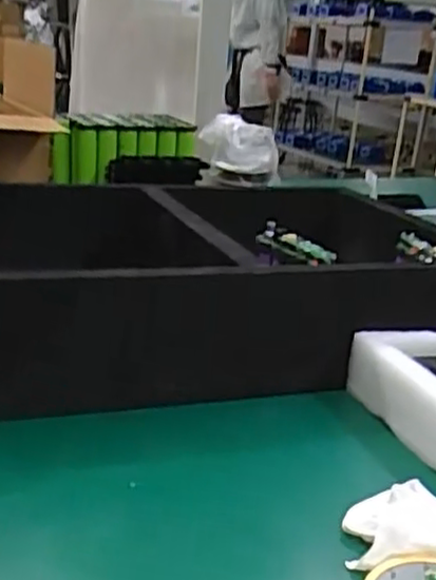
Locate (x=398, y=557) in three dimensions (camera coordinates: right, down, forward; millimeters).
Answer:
(105, 155, 410)

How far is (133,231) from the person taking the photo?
786 mm

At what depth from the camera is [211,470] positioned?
519 mm

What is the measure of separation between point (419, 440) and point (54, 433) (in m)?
0.284

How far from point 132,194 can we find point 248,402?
1.053 ft

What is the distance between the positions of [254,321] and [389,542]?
0.248 meters

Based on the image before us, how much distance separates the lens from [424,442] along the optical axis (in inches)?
22.03

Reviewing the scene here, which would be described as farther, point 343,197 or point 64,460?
point 343,197

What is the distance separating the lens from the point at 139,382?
59.1 centimetres

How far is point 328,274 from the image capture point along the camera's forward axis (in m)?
0.619

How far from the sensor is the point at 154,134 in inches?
47.88

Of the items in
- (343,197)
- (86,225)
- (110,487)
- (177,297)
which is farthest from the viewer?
(343,197)

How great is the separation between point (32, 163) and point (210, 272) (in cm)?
57.6

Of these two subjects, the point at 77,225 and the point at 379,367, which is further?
the point at 77,225

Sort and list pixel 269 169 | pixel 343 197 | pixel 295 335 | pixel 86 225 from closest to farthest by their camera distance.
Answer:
1. pixel 295 335
2. pixel 86 225
3. pixel 343 197
4. pixel 269 169

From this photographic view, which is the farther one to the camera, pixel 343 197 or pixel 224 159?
pixel 224 159

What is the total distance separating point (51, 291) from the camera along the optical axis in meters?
0.542

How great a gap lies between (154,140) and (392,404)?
752 millimetres

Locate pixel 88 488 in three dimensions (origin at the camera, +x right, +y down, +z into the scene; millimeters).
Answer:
(-90, 138, 493)

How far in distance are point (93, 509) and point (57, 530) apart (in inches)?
1.09

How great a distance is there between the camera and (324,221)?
0.950 meters

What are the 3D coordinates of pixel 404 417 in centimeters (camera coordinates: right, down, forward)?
(15.0, 10.3, 58.4)

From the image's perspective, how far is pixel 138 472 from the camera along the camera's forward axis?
50.6 centimetres
